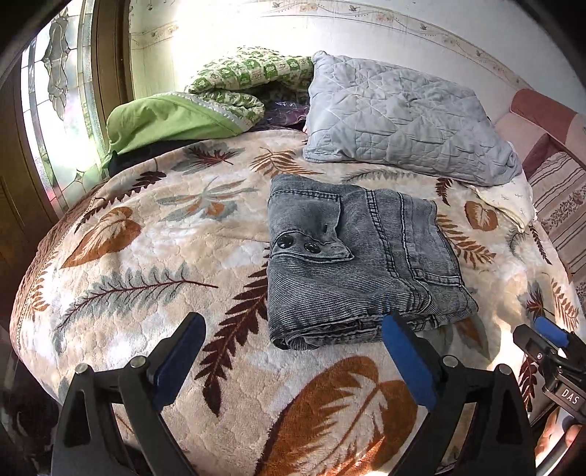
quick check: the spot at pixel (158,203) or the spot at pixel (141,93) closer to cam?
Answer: the spot at pixel (158,203)
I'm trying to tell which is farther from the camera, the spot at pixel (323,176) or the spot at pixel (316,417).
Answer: the spot at pixel (323,176)
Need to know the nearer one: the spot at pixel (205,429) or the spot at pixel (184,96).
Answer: the spot at pixel (205,429)
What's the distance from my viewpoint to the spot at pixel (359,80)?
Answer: 0.453 metres
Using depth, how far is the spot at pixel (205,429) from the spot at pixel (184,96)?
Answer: 0.601 metres
